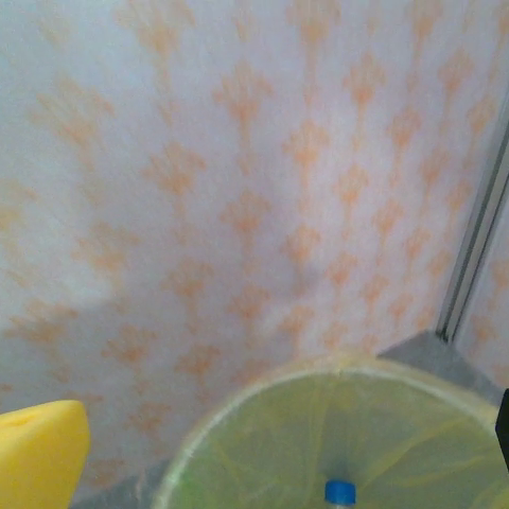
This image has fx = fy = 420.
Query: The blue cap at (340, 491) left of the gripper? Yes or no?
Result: No.
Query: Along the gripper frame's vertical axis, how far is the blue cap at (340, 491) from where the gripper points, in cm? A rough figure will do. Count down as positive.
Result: 31
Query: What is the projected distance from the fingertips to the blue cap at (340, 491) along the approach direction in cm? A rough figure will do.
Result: 20
